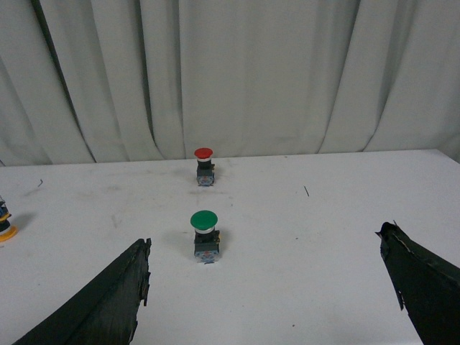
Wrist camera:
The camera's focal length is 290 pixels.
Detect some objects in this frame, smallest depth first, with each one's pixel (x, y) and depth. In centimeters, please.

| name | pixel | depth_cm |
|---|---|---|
| green push button | [203, 220] | 39.6 |
| red push button | [202, 153] | 57.9 |

